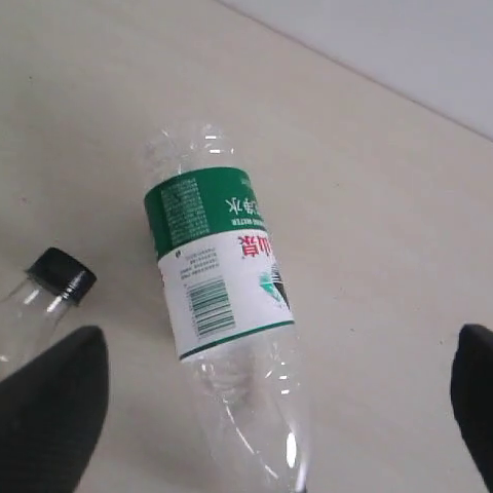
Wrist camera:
If the jaws kept going straight ahead, would they pass within 4 centimetres of the bottle near (224, 290)?
A) Yes B) No
B) No
What's the distance to the bottle near (224, 290) from the camera position?
A) 36.6 centimetres B) 16.1 centimetres C) 24.3 centimetres
C) 24.3 centimetres
